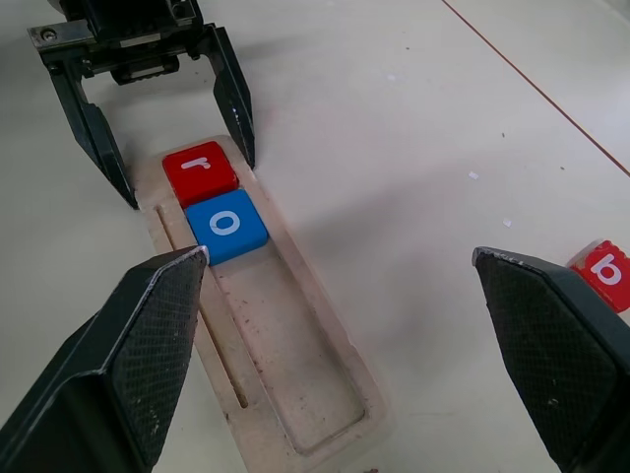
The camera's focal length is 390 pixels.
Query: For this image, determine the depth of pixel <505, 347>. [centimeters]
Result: approx. 8.7 centimeters
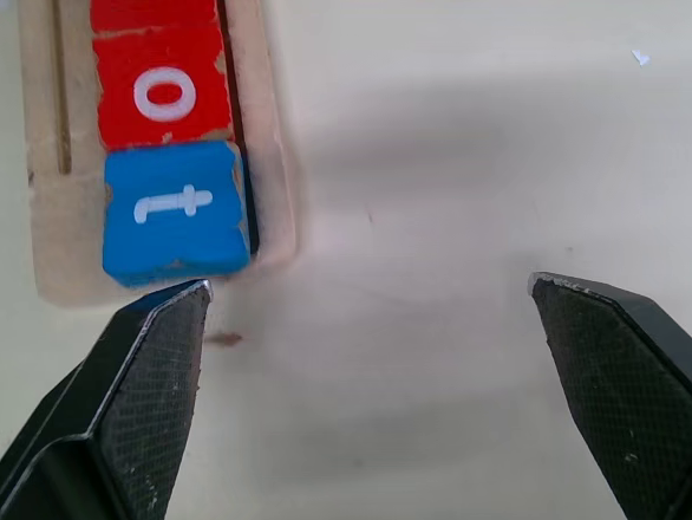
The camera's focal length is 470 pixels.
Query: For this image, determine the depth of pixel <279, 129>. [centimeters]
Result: approx. 12.4 centimeters
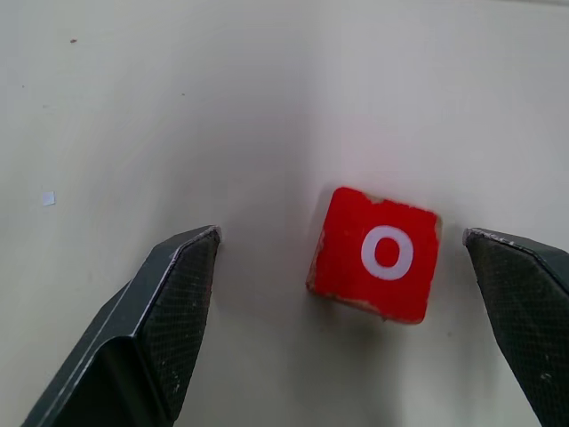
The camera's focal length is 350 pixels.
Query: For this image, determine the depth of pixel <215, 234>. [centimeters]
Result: approx. 10.0 centimeters
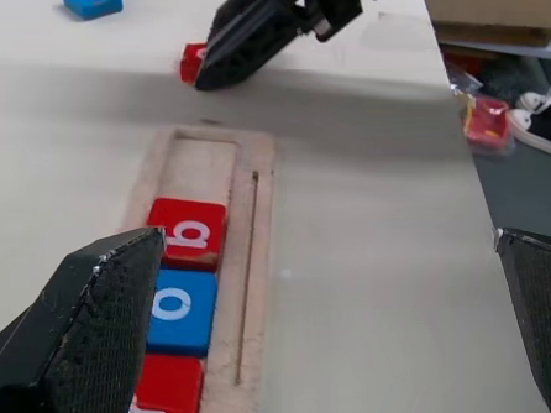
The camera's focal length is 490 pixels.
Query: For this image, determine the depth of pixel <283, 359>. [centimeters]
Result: approx. 17.4 centimeters
